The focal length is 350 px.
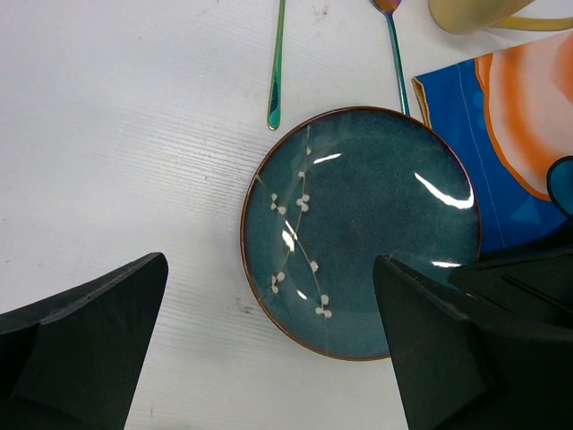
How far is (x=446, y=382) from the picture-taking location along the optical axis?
8.4 cm

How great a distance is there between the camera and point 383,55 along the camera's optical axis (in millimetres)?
322

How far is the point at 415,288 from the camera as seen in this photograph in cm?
10.2

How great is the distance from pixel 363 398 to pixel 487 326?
0.954ft

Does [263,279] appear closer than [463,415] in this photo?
No

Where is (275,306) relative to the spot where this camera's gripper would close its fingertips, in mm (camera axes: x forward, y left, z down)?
(140, 1, 54)

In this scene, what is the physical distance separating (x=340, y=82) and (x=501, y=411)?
29.8 cm

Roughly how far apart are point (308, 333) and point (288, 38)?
0.258 m

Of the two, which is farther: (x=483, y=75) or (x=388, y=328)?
(x=483, y=75)

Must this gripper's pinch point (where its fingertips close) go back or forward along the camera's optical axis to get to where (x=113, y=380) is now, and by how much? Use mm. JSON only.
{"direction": "back", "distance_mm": 46}

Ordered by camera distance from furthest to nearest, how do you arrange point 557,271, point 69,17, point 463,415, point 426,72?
point 426,72 > point 69,17 > point 557,271 > point 463,415

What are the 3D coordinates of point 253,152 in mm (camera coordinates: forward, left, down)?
(305, 25, -59)

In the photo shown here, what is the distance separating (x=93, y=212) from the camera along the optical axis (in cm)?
28.5

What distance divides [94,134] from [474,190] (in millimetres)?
331

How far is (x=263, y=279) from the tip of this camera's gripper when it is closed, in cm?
14.0

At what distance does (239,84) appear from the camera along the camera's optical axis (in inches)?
11.90

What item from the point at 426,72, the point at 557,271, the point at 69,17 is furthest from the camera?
the point at 426,72

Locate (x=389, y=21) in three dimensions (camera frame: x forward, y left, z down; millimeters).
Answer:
(320, -99, -184)

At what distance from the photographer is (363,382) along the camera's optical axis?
322mm

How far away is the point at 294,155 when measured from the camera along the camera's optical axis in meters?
0.288

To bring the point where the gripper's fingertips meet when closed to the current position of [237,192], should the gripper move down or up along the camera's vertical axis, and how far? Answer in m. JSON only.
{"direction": "up", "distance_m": 0.042}

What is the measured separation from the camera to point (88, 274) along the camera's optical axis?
0.936ft

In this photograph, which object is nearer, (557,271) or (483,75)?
(557,271)

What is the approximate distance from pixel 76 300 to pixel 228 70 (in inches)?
10.15

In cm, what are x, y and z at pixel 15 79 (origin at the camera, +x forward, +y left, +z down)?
(27.5, 21.3, -11.2)

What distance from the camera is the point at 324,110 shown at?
1.031 feet

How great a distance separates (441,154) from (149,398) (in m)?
0.329
